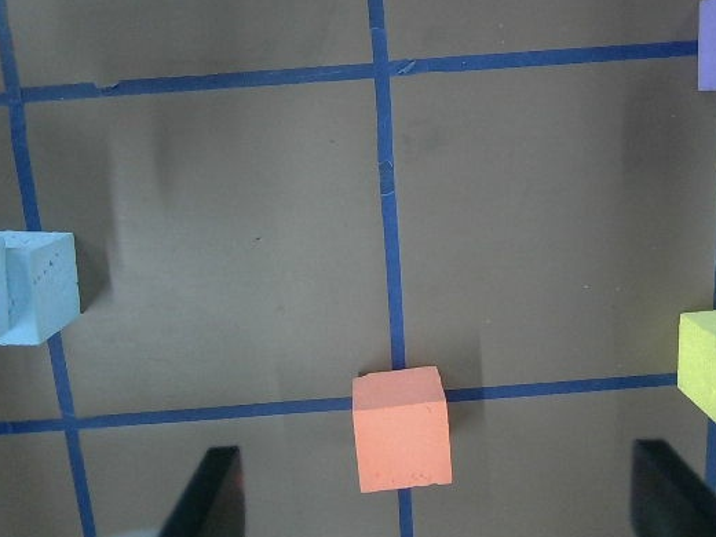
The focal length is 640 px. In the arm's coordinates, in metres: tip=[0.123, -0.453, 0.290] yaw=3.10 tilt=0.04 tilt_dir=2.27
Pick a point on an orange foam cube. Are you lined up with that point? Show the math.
Orange foam cube: pixel (399, 406)
Going straight down, the gripper lands at: (393, 252)
Offset right in the image ≈ 0.000 m
Offset up in the image ≈ -0.091 m
Image right, in the arm's axes = (cos(yaw), sin(yaw)) = (cos(3.10), sin(3.10)) = (-0.999, 0.042)
Image up, in the arm's axes = (-sin(yaw), cos(yaw)) = (-0.042, -0.999)
Move = offset right * image right + offset up * image up = 0.000 * (-0.999, 0.042) + (-0.091) * (-0.042, -0.999) = (0.004, 0.091) m
Target = tip + move = (0.123, -0.453) + (0.004, 0.091) = (0.127, -0.362) m
Length of the move = sqrt(0.004^2 + 0.091^2) = 0.091 m
Lined up (within 0.02 m)? 0.091 >= 0.02, so no
